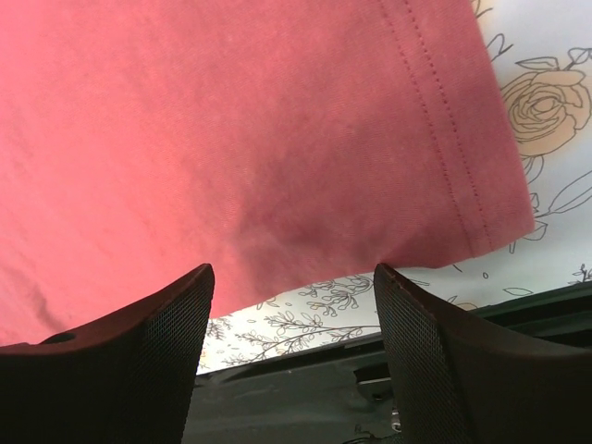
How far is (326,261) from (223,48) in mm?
93

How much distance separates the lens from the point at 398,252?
14.7cm

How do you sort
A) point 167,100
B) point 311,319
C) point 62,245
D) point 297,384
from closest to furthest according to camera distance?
1. point 167,100
2. point 311,319
3. point 62,245
4. point 297,384

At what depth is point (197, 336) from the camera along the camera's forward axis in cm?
12.5

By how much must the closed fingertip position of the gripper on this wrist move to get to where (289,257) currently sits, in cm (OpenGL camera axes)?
(-0.2, 0.5, -1.6)

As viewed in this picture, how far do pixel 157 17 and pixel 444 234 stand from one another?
4.84 inches

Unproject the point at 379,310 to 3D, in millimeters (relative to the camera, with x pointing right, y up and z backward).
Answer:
(32, -33, -140)

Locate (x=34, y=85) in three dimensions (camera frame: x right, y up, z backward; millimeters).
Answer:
(-106, 57, -145)

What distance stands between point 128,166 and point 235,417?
24.3cm

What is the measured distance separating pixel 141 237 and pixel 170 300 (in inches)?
3.78

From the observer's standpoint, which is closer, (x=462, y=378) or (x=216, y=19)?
(x=462, y=378)

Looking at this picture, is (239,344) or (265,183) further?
(239,344)

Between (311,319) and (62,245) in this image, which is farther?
(62,245)

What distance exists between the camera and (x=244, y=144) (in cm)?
13.5

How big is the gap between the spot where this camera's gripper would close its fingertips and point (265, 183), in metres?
0.04

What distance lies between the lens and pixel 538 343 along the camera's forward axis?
72mm

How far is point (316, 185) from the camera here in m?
0.14

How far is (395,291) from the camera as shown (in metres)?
0.12

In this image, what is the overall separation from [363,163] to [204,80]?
6.1 centimetres

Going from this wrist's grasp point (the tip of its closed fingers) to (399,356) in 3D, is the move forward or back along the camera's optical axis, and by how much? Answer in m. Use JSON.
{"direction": "back", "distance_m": 0.035}

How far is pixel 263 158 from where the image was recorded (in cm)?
13.7

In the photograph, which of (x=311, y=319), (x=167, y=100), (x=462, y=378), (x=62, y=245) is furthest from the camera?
(x=62, y=245)

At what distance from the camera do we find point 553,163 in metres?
0.11

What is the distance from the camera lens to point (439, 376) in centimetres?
8.1

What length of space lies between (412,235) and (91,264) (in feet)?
0.61

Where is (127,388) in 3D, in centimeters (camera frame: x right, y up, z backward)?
(-3.5, -3.4, -7.5)

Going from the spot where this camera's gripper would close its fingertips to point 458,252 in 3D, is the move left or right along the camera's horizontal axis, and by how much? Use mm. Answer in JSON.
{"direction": "right", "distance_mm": 63}
